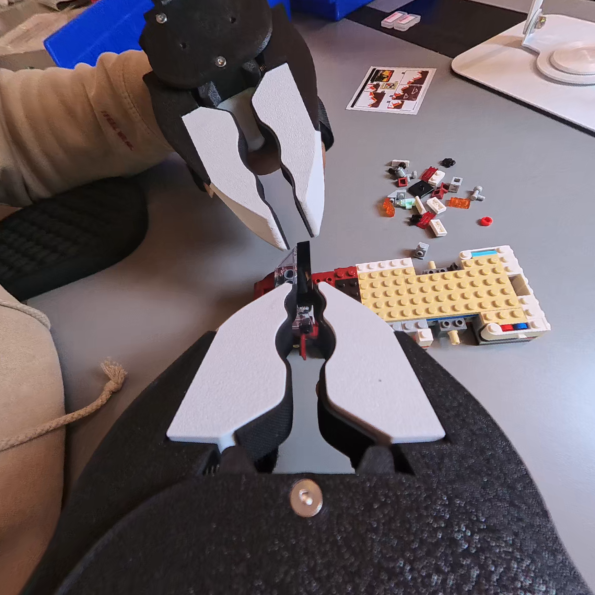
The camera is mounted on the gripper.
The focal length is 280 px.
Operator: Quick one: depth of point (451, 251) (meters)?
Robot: approximately 0.217 meters
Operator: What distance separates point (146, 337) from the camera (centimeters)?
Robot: approximately 23.3 centimeters
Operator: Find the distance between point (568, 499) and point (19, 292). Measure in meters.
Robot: approximately 0.440 meters
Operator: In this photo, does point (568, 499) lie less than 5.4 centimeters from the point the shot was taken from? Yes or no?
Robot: no
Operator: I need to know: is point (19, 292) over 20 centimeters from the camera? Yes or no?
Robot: yes
